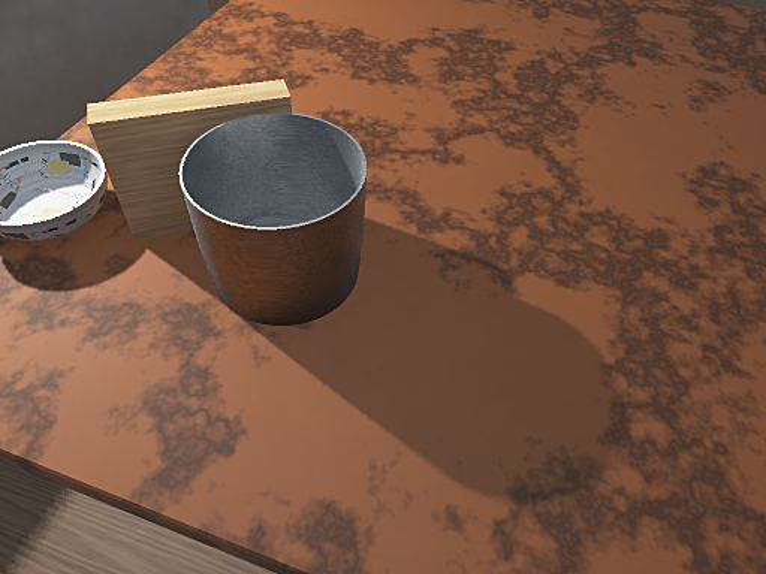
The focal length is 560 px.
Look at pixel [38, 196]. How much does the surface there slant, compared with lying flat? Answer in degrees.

0

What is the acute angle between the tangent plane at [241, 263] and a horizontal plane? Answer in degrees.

89

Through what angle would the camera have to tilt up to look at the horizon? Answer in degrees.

50

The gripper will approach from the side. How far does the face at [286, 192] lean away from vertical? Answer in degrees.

3

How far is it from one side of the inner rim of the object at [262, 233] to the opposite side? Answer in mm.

137

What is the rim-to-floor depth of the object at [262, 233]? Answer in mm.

110

